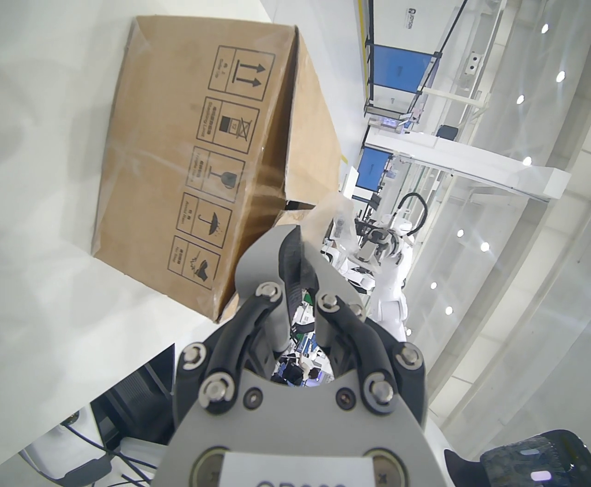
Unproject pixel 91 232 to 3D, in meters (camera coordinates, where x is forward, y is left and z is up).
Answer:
(0.222, 0.211, 0.011)

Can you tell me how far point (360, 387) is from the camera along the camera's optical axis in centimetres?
6.0

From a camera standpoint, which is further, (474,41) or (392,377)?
(474,41)

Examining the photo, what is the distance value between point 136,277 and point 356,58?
4.01 metres

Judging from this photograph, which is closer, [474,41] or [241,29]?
[241,29]

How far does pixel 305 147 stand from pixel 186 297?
170mm

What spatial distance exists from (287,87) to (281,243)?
12.5cm

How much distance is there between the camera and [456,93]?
4.91 meters

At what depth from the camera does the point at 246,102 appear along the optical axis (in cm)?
15.8

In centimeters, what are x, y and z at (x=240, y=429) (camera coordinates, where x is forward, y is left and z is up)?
(5.3, 1.4, -4.6)

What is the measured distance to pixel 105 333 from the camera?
278 mm

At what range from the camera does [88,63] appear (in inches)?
6.69

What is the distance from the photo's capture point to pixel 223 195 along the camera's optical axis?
173 mm

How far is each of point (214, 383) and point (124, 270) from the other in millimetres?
215

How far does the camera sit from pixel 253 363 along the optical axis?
0.08 m

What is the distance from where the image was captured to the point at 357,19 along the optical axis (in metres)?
2.48

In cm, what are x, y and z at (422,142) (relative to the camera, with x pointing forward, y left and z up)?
(524.7, -312.5, 249.8)

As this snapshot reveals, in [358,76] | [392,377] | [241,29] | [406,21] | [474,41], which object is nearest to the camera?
[392,377]

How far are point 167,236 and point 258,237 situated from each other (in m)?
0.08

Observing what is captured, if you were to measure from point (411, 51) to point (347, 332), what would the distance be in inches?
176.23

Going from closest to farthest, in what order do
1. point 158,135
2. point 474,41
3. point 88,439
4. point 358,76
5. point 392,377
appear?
1. point 392,377
2. point 158,135
3. point 88,439
4. point 358,76
5. point 474,41

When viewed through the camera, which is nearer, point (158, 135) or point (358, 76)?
point (158, 135)

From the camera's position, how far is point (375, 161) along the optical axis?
250.81 inches
